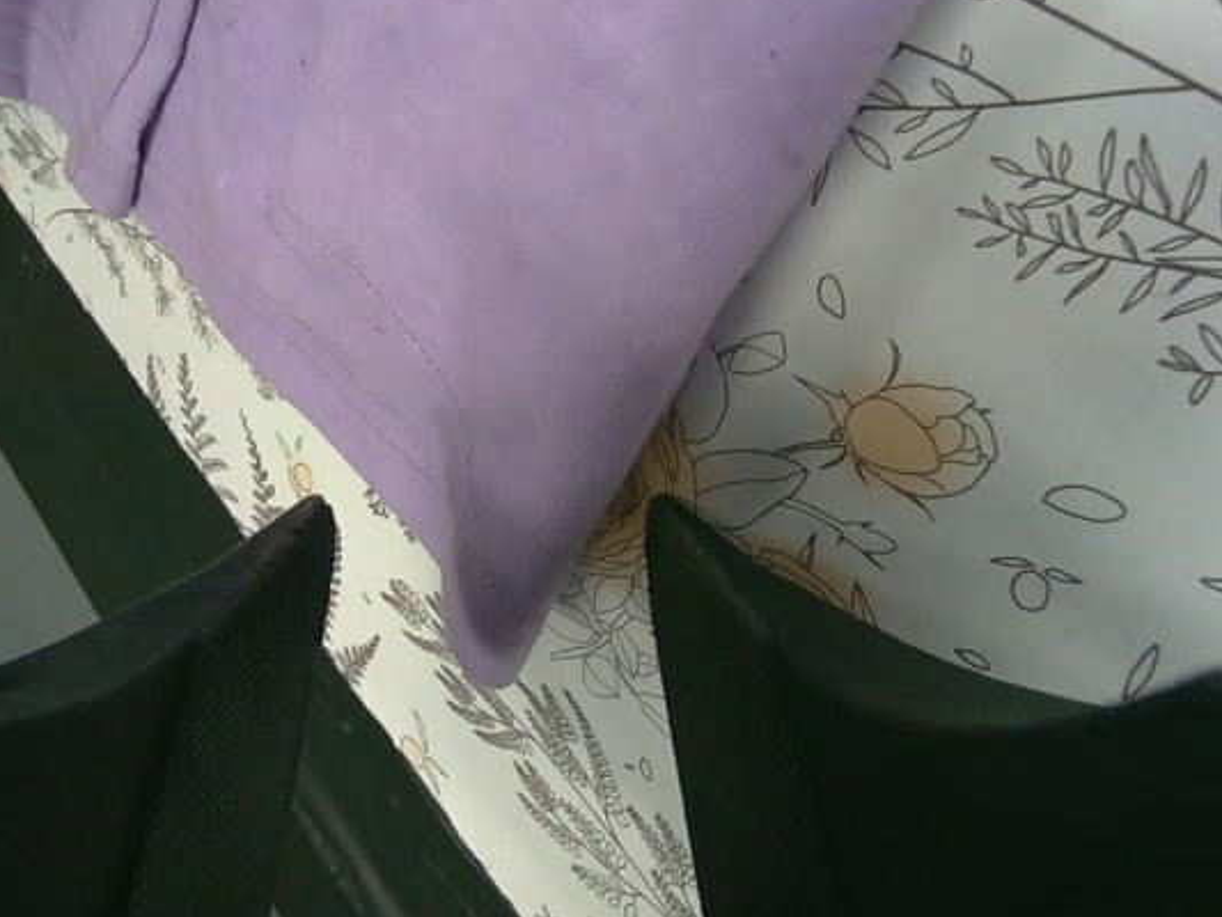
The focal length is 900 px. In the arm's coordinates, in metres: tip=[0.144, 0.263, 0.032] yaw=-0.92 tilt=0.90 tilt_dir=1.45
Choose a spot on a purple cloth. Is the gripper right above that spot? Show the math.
Purple cloth: pixel (487, 104)
Going straight down, the gripper lands at: (503, 508)
Offset right in the picture ~ -0.008 m
Offset up in the picture ~ 0.065 m
Picture right, in the arm's axes = (cos(yaw), sin(yaw)) = (cos(-0.92), sin(-0.92)) = (0.606, -0.796)
Picture up, in the arm's axes = (-sin(yaw), cos(yaw)) = (0.796, 0.606)
Move = offset right * picture right + offset up * picture up = -0.008 * (0.606, -0.796) + 0.065 * (0.796, 0.606) = (0.047, 0.046) m
New position = tip + move = (0.144, 0.263) + (0.047, 0.046) = (0.191, 0.309) m
Distance to move = sqrt(0.047**2 + 0.046**2) = 0.066 m
Lined up (within 0.02 m)? 0.066 >= 0.02, so no
